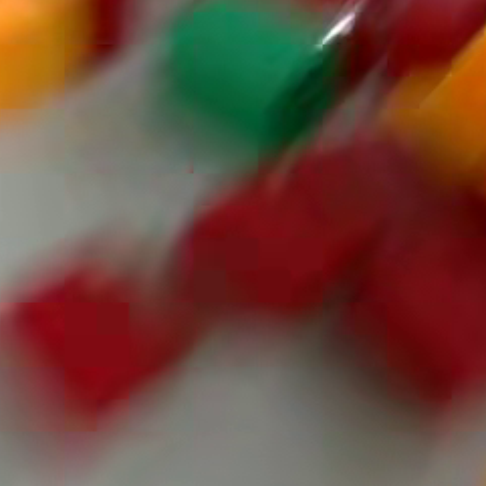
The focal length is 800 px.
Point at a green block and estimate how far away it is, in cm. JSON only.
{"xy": [249, 61], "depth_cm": 19.2}
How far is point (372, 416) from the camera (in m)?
0.14
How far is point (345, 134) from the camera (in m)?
0.21
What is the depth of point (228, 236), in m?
0.16
